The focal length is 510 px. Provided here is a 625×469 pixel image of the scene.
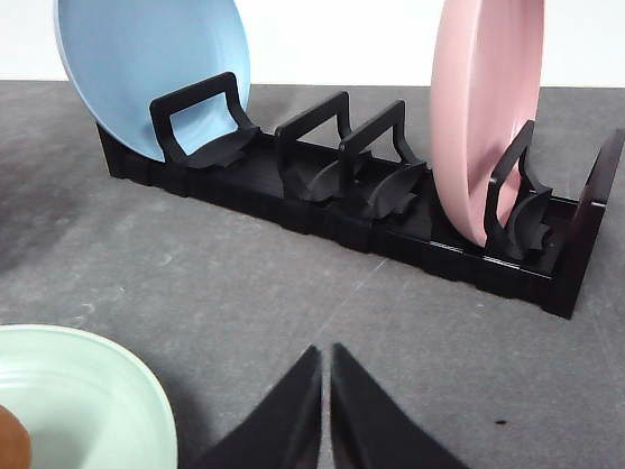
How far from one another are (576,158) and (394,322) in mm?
306

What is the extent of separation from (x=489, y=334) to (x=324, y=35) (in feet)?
1.66

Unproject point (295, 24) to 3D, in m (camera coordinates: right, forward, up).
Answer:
(-0.022, 0.673, 0.276)

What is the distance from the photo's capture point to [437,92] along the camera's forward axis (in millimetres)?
256

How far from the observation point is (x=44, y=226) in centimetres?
40.7

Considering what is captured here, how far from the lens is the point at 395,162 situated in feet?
1.59

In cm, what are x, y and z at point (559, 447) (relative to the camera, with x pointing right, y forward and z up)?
(11.4, 23.1, -9.8)

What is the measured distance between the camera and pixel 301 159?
0.48 m

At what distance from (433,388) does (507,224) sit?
0.479 ft

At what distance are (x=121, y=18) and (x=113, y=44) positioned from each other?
0.082 ft

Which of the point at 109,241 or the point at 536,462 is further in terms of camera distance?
the point at 109,241

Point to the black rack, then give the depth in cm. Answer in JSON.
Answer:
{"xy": [405, 214], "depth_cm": 39.7}

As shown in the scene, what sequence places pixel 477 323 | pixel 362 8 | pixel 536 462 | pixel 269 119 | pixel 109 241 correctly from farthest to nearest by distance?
pixel 362 8
pixel 269 119
pixel 109 241
pixel 477 323
pixel 536 462

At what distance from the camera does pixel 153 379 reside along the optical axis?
0.790ft

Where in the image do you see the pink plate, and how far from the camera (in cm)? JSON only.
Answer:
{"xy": [489, 95], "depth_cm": 37.4}

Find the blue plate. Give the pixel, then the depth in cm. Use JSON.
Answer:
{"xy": [153, 46], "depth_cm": 46.1}

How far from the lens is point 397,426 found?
0.278 feet

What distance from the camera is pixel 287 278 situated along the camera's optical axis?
0.34 metres

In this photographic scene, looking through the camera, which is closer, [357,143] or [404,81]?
[357,143]

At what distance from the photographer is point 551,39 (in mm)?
642
